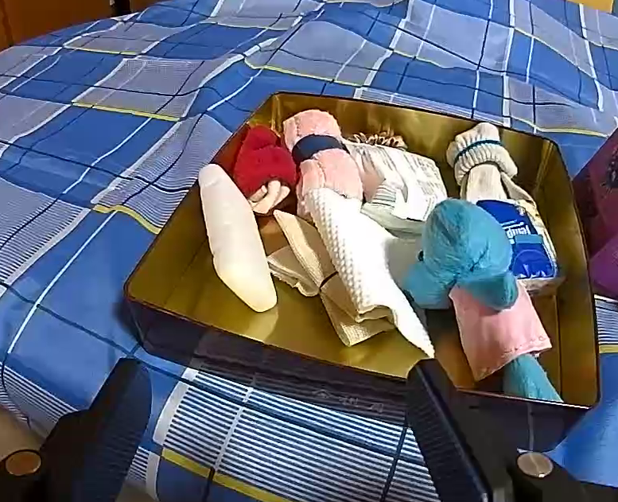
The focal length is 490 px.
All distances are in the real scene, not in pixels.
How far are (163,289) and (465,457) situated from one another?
0.266 m

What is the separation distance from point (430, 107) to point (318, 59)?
177 millimetres

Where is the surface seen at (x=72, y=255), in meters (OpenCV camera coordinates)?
(-0.186, 0.005, 0.354)

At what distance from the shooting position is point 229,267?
0.289 m

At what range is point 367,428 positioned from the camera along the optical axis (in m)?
0.267

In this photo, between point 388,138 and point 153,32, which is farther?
point 153,32

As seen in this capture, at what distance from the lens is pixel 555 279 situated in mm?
318

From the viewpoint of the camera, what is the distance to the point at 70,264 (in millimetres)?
346

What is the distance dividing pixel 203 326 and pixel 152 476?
106 millimetres

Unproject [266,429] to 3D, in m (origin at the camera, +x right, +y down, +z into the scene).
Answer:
(-0.024, 0.102, 0.268)

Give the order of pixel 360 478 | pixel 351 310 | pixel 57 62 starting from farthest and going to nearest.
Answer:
pixel 57 62 → pixel 351 310 → pixel 360 478

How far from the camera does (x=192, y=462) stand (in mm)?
259

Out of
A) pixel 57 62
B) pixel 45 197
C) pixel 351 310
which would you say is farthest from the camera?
pixel 57 62

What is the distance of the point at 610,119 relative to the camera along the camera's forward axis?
1.837 ft

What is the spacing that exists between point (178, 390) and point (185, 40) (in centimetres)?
57.9

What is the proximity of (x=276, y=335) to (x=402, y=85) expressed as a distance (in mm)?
389

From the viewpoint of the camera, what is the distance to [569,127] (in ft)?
1.666

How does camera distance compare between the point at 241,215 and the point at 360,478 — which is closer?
the point at 360,478

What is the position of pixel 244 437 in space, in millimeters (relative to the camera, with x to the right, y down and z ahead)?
(-36, 107, 265)

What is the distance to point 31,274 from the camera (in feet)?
1.106

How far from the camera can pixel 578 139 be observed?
0.493 meters

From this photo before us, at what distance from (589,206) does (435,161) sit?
157mm

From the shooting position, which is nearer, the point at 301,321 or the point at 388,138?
the point at 301,321
